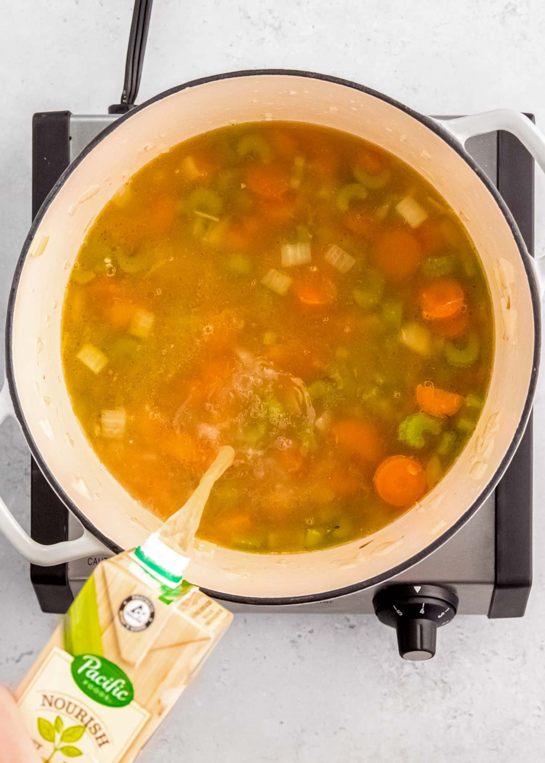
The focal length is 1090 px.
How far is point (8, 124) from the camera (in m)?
0.626
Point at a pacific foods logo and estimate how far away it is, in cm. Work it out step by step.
Pixel: (102, 681)
Edge pixels: (72, 660), (131, 701)
Apparent size = sqrt((131 - 72)^2 + (701 - 660)^2) = 72 px
Actual size: about 2.7 cm
Distance = focal length * actual size / apparent size = 1090 * 2.7 / 72 = 40.9 cm
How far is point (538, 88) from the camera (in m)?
0.616
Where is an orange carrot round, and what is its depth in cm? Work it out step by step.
Pixel: (400, 481)
Edge pixels: (377, 469), (424, 493)
Apparent size = sqrt((424 - 377)^2 + (493 - 469)^2) = 53 px
Actual size: about 2.7 cm
Distance = focal length * actual size / apparent size = 1090 * 2.7 / 53 = 55.5 cm
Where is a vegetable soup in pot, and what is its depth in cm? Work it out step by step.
Pixel: (279, 336)
Edge pixels: (90, 232), (468, 436)
Apparent size = sqrt((468 - 90)^2 + (436 - 232)^2) = 430 px
Actual size: about 22.3 cm
Distance = focal length * actual size / apparent size = 1090 * 22.3 / 430 = 56.5 cm
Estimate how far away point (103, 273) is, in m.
0.571
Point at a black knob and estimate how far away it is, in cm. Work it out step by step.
Pixel: (415, 616)
Edge pixels: (392, 585), (434, 653)
Apparent size = sqrt((434 - 392)^2 + (653 - 585)^2) = 80 px
Actual size: about 4.1 cm
Distance = focal length * actual size / apparent size = 1090 * 4.1 / 80 = 55.9 cm
